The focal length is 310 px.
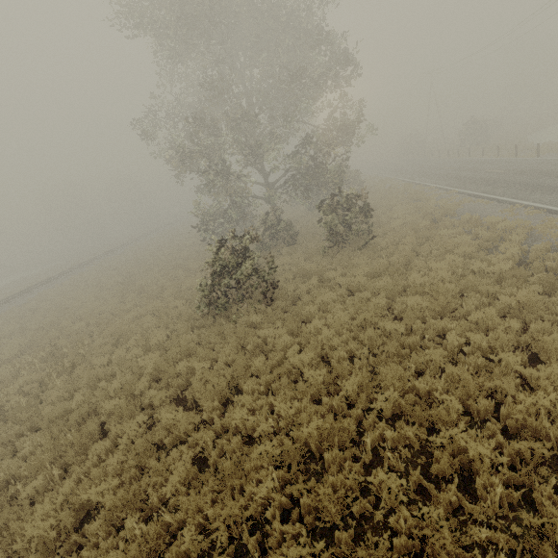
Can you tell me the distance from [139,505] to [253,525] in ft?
7.23

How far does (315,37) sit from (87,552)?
75.4 ft

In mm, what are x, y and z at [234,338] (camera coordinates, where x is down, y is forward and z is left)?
(1851, 9609, 1383)

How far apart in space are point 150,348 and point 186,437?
5679mm

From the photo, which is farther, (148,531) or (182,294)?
(182,294)

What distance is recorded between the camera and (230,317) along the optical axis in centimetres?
1221

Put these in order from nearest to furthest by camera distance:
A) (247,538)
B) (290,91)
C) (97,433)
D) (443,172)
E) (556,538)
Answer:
1. (556,538)
2. (247,538)
3. (97,433)
4. (290,91)
5. (443,172)

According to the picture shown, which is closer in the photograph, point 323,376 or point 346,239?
point 323,376

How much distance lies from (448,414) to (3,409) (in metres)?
13.3

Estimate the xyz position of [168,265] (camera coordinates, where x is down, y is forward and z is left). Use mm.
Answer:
(-1076, 24632, 8679)

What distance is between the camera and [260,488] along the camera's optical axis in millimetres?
5148

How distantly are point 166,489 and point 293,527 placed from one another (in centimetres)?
240

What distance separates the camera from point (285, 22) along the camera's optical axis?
1867 centimetres

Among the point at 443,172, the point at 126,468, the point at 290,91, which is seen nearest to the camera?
the point at 126,468

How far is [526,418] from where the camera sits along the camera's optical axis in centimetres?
486

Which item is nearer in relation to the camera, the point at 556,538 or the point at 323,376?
the point at 556,538

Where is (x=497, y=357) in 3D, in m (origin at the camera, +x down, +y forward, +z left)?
(1.57, 6.00, -4.37)

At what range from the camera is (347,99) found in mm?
22440

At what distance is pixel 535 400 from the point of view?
15.7 ft

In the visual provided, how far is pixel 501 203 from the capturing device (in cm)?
1546

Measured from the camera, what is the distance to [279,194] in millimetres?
22042
